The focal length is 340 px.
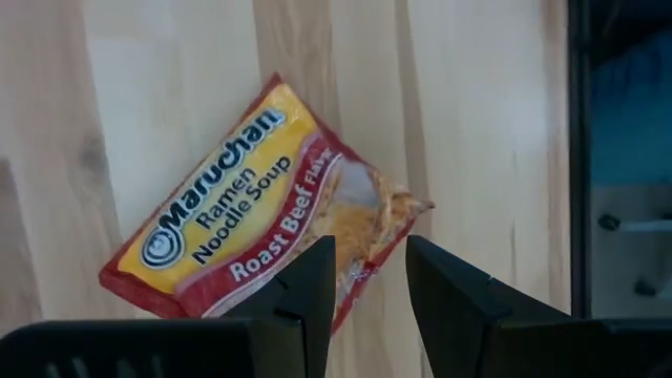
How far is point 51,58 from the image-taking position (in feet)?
0.57

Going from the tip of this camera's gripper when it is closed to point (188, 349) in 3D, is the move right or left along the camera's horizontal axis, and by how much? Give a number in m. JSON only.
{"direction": "left", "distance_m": 0.026}

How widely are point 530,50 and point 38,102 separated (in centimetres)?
31.5

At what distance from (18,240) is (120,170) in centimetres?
6.1

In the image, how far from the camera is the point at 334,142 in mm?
184

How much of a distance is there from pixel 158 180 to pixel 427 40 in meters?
0.19

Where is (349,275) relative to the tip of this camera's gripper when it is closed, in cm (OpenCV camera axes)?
(-0.5, 2.5, 7.2)

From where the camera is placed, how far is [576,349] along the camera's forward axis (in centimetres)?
4.0

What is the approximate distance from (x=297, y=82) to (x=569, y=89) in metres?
0.22

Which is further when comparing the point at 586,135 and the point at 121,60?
the point at 586,135

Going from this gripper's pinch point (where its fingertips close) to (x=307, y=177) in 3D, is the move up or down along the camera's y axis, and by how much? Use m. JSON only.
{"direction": "up", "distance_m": 0.027}

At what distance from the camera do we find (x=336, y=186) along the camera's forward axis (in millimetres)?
178

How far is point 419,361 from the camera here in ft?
0.83

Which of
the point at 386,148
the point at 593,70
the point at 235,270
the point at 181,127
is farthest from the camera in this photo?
the point at 593,70

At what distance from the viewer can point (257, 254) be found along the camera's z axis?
0.17 metres

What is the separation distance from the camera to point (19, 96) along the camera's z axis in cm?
17.1

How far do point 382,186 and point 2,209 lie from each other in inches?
7.74

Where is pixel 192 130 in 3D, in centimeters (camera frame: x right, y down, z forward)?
(-8.4, -3.6, 19.5)

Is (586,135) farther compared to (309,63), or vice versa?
(586,135)

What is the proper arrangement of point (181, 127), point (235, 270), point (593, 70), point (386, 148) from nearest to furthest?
point (235, 270) → point (181, 127) → point (386, 148) → point (593, 70)

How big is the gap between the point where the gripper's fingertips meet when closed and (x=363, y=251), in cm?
7.5

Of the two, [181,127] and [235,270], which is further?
[181,127]

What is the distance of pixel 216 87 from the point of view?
0.643 feet

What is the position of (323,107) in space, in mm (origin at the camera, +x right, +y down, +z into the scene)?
(-10, -54, 214)

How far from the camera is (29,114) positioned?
0.17 metres

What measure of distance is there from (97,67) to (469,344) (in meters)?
0.21

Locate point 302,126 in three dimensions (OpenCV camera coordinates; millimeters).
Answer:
(-19, -35, 179)
